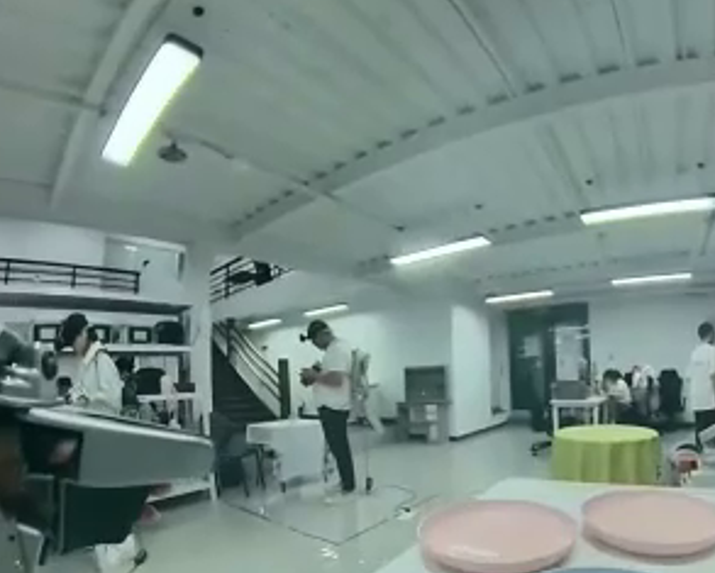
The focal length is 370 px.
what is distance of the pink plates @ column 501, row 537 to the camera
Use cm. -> 44.0
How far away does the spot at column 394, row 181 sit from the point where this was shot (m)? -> 3.578
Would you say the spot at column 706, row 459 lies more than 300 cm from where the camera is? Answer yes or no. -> no
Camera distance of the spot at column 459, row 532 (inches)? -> 18.8
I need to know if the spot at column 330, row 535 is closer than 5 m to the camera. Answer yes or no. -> yes
